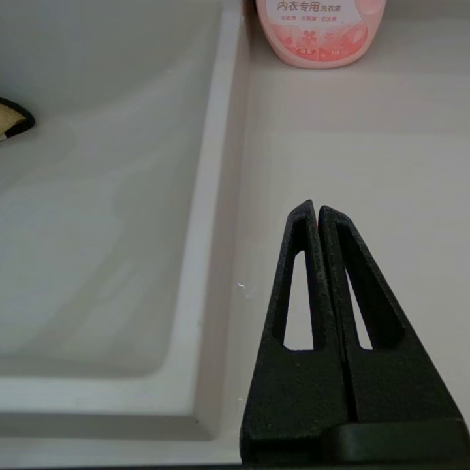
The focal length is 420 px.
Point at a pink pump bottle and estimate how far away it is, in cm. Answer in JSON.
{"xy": [321, 32], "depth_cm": 35.2}
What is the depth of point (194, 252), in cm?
23.8
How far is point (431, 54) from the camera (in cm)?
39.5
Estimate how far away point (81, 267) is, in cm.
33.1
